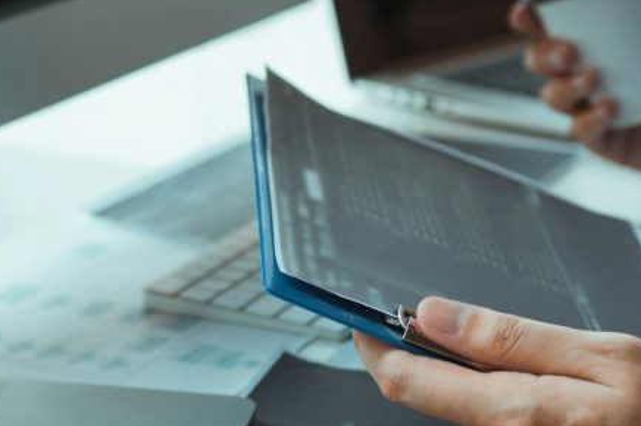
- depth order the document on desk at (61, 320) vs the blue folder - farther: the document on desk
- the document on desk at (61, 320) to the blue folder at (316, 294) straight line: 0.24 m
